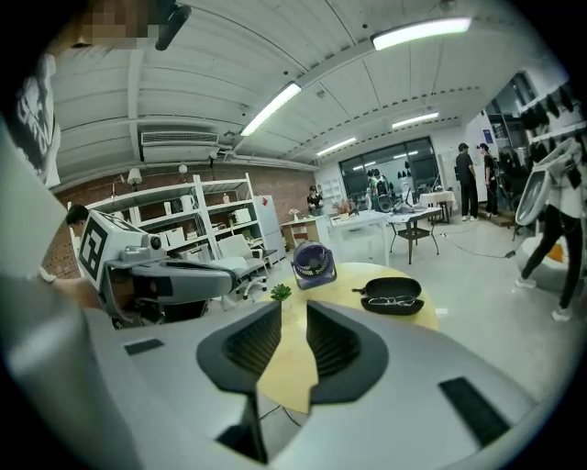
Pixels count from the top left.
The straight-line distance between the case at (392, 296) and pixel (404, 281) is 6 centimetres.
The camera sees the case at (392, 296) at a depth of 33 centimetres.
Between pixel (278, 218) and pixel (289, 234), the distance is 61 centimetres.
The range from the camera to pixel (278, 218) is 397 centimetres.
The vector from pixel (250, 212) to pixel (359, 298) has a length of 267 centimetres.
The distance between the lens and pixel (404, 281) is 34 centimetres.
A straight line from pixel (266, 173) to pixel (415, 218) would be 367 centimetres long.
